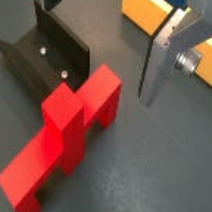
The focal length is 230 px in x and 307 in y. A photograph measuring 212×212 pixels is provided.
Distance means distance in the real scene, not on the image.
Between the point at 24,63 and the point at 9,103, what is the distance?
50 millimetres

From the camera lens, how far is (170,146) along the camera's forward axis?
12.79 inches

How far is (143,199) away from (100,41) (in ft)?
0.661

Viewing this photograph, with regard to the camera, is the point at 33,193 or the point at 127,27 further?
the point at 127,27

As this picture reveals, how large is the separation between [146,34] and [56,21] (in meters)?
0.160

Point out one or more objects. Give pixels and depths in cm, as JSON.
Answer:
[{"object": "fixture", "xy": [44, 53], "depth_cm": 36.4}, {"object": "red bar", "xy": [62, 136], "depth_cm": 21.7}]

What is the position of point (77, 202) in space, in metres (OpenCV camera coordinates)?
(-0.036, 0.089, 0.286)

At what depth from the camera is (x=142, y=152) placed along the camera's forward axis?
1.045 feet

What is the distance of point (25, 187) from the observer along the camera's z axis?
0.221 metres

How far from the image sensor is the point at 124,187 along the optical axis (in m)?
0.298

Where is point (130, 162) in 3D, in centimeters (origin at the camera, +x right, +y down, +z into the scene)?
(3.1, 5.6, 31.1)

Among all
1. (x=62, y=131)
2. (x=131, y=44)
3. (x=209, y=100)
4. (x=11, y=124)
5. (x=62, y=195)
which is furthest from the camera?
(x=131, y=44)

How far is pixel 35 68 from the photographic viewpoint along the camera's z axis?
13.87 inches

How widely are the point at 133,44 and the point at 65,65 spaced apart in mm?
118

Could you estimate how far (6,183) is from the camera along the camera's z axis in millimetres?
221

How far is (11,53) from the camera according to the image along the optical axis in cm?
32.9

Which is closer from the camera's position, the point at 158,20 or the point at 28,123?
the point at 28,123

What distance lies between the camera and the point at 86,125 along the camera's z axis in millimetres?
256
